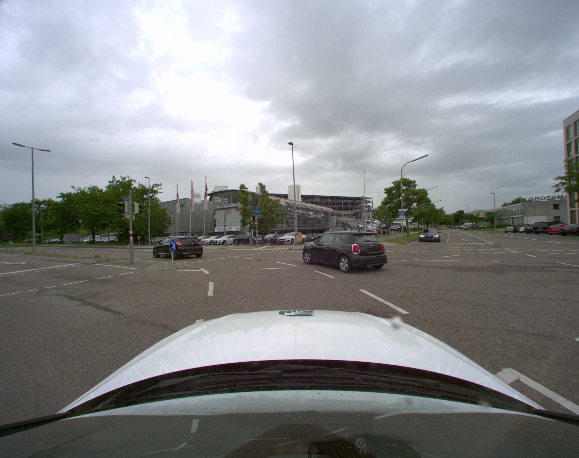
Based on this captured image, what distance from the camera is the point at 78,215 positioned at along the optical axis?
122 feet

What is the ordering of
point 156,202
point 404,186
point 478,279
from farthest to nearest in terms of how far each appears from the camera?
point 156,202 > point 404,186 > point 478,279

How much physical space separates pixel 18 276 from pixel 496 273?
60.4 ft

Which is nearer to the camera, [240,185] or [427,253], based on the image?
[427,253]

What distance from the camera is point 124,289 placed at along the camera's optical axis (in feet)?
20.4

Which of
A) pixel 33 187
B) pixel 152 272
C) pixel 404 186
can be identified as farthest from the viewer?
pixel 404 186

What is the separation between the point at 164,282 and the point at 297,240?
15.4 m

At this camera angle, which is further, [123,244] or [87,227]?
[87,227]

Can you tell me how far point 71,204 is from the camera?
4091 centimetres

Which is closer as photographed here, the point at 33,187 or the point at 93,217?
the point at 33,187

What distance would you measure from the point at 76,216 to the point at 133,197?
15103 millimetres

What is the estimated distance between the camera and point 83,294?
584 cm

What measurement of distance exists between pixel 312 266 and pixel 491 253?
10035 mm

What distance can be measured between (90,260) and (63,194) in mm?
42996

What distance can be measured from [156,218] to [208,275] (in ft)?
106

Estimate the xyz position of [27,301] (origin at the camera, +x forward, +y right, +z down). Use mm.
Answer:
(5298, -6504, 1787)

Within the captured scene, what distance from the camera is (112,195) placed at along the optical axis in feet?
125

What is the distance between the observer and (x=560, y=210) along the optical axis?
59598 mm

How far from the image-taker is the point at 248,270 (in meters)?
8.10

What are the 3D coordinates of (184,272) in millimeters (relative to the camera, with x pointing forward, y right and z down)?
(8235, -4147, 1695)

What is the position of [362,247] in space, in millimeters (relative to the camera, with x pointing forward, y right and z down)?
(7002, 2234, 628)

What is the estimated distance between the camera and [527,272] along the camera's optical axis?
641 centimetres

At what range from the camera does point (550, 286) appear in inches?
196
